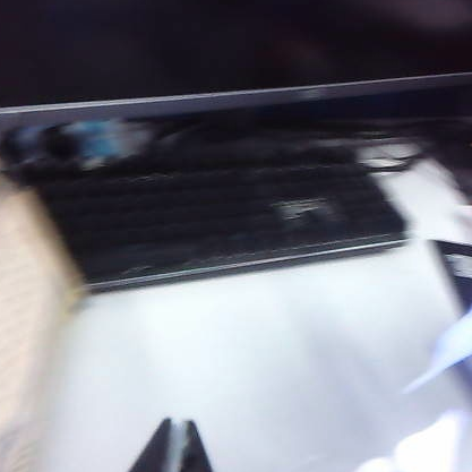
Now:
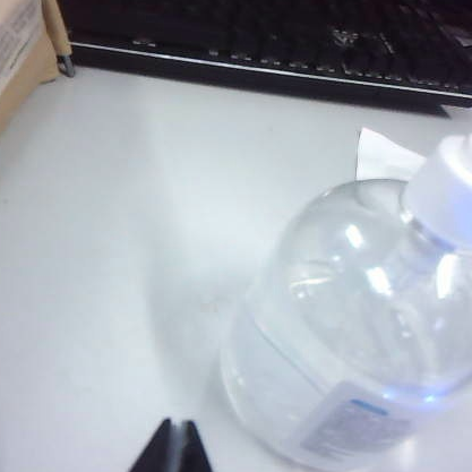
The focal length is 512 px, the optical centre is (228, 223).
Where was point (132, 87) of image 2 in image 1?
[132, 305]
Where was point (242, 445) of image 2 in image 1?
out of view
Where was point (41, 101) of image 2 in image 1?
[64, 347]
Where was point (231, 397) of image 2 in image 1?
out of view
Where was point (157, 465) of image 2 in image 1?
on the gripper
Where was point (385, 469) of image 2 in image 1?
out of view
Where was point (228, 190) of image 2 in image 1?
[220, 397]
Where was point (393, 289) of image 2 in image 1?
out of view
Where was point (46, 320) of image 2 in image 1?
out of view
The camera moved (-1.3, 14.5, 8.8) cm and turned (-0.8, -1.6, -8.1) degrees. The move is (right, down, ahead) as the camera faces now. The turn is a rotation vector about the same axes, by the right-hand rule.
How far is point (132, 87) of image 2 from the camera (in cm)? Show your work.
Match in image 1: (132, 305)
Lens distortion: small
Corrected for the turn = (132, 305) rotated by (0.8, 1.6, 8.1) degrees = (137, 284)
Disparity in y = 284 - 87 = 197 px
Pixels from centre = 284 - 223 = 61 px
Depth = (focal length * move down - pixels from centre * move ahead) / disparity = (512 * 14.5 - 61 * 8.8) / 197 = (7424 - 536.8) / 197 = 6887.2 / 197 = 35.0 cm
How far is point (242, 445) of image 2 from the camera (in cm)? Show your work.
Match in image 1: out of view, so can't triangulate
Depth by eye: about 20.2 cm
